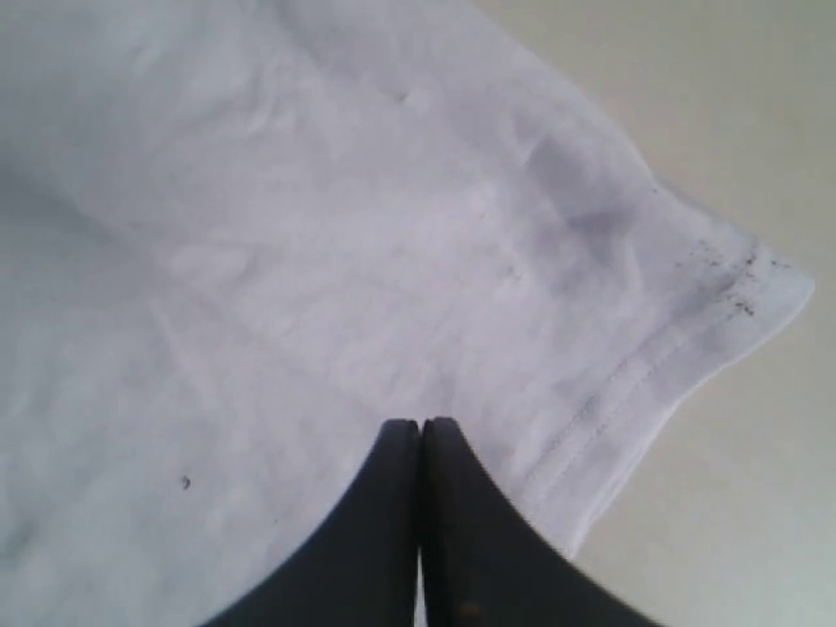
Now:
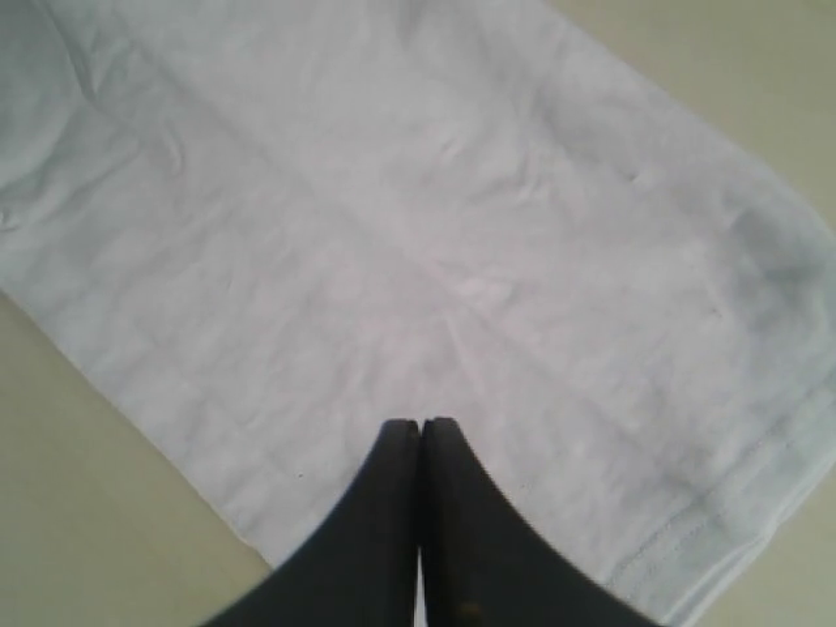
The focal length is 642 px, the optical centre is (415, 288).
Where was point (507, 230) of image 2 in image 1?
[234, 174]
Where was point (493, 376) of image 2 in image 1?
[226, 381]
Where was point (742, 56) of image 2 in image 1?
out of view
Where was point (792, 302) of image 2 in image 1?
[600, 255]
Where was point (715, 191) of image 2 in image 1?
[507, 116]
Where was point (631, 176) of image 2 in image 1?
[400, 97]
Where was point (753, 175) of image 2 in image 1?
[554, 95]
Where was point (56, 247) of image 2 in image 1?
out of view
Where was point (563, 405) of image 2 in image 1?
[326, 410]
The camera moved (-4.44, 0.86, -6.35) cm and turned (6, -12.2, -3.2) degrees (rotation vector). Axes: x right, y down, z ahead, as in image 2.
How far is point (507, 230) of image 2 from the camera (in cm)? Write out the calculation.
Same point in image 1: (234, 174)
Lens distortion: small
Corrected for the turn = (234, 174) rotated by (-6, 12.2, 3.2) degrees = (381, 240)
Shift in x = 381 - 507 = -126 px
Pixels from centre = 381 - 415 = -34 px
Depth = (focal length × move right - pixels from centre × move ahead) / shift = (642 × (-4.44) - (-34) × (-6.35)) / (-126) = (-2850.48 - 215.9) / (-126) = -3066.38 / (-126) = 24.3 cm
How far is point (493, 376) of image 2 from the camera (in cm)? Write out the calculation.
Same point in image 1: (226, 381)
Lens distortion: small
Corrected for the turn = (226, 381) rotated by (-6, 12.2, 3.2) degrees = (359, 439)
Shift in x = 359 - 493 = -134 px
Pixels from centre = 359 - 415 = -56 px
Depth = (focal length × move right - pixels from centre × move ahead) / shift = (642 × (-4.44) - (-56) × (-6.35)) / (-134) = (-2850.48 - 355.6) / (-134) = -3206.08 / (-134) = 23.9 cm
